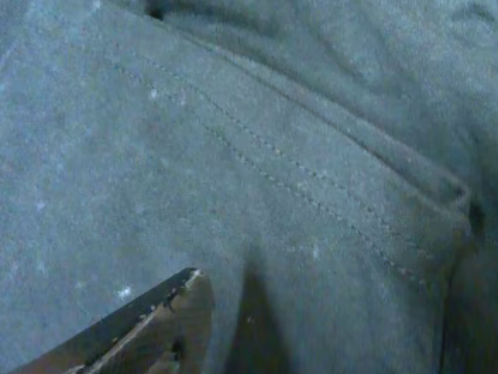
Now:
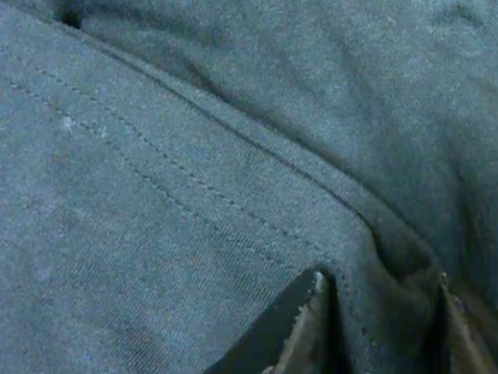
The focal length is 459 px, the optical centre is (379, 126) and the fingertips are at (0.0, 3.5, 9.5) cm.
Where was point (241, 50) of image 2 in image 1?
[294, 39]
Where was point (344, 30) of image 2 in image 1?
[382, 22]
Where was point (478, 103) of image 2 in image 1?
[488, 82]
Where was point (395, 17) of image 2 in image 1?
[423, 13]
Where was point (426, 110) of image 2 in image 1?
[448, 85]
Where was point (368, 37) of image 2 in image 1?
[402, 28]
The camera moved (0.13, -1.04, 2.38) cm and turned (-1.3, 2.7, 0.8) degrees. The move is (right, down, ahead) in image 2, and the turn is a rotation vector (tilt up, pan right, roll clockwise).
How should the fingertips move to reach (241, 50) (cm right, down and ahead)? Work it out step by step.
In image 1: (294, 39)
Lens distortion: small
Corrected for the turn = (294, 39) rotated by (1.3, -2.7, -0.8) degrees = (270, 29)
Disparity in x = 270 - 241 = 29 px
Pixels from centre = 270 - 379 = -109 px
Depth = (focal length × move right - pixels from centre × move ahead) / disparity = (459 × 0.13 - (-109) × 2.38) / 29 = (59.67 - (-259.42)) / 29 = 319.09 / 29 = 11.0 cm
Right of the camera = (x - centre x) × depth / focal length = (241 - 379) × 11.0 / 459 = -3.3 cm
Down from the camera = (y - centre y) × depth / focal length = (50 - 126) × 11.0 / 459 = -1.8 cm
Offset = (right, down, depth) - fingertips = (-3.3, -1.8, 11.0) - (0.0, 3.5, 9.5) = (-3.3, -5.3, 1.5) cm
Between the fingers? no
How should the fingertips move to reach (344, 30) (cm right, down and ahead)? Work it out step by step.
In image 1: (382, 22)
Lens distortion: small
Corrected for the turn = (382, 22) rotated by (1.3, -2.7, -0.8) degrees = (359, 11)
Disparity in y = 11 - 30 = -19 px
Pixels from centre = 11 - 126 = -115 px
Depth = (focal length × move down - pixels from centre × move ahead) / disparity = (459 × (-1.04) - (-115) × 2.38) / (-19) = (-477.36 - (-273.7)) / (-19) = -203.66 / (-19) = 10.7 cm
Right of the camera = (x - centre x) × depth / focal length = (344 - 379) × 10.7 / 459 = -0.8 cm
Down from the camera = (y - centre y) × depth / focal length = (30 - 126) × 10.7 / 459 = -2.2 cm
Offset = (right, down, depth) - fingertips = (-0.8, -2.2, 10.7) - (0.0, 3.5, 9.5) = (-0.8, -5.7, 1.2) cm
Between the fingers? no
